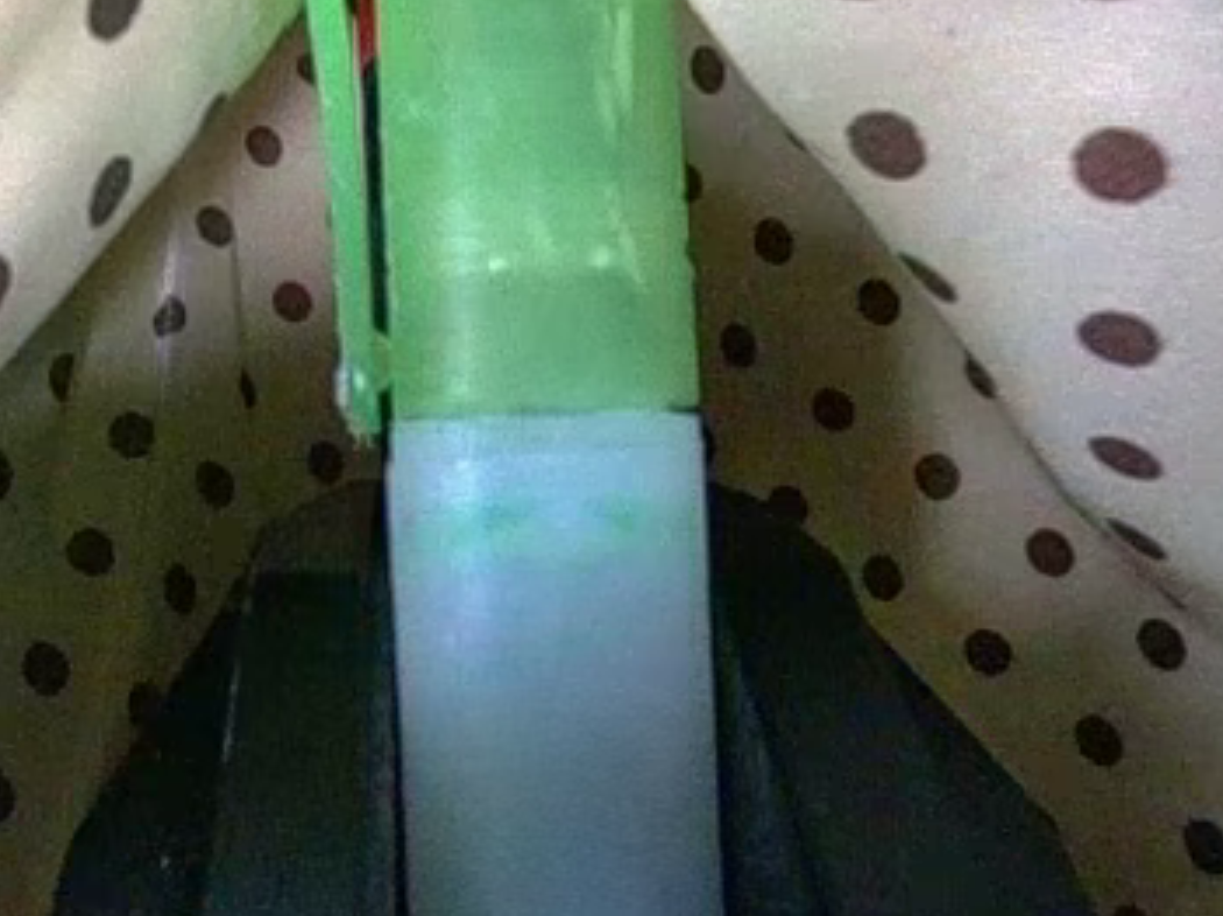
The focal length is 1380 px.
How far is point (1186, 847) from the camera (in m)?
0.10
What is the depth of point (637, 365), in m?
0.07
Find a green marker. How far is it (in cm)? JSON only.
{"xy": [508, 211], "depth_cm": 7.1}
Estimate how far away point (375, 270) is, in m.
0.08
